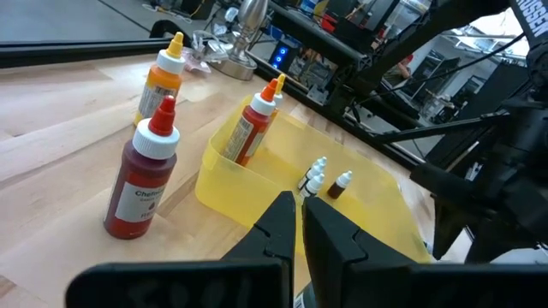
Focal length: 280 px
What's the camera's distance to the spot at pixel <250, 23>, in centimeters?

It's about 61.7 cm away.

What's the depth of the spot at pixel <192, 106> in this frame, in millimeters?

The spot at pixel <192, 106> sits about 457 mm away.

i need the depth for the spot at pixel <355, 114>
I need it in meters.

The depth is 0.846 m.

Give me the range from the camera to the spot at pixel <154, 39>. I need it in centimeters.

About 53.9 cm from the camera.

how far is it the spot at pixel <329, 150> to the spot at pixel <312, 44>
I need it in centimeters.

Best guess: 70.1 cm.

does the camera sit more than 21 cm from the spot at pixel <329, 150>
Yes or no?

yes

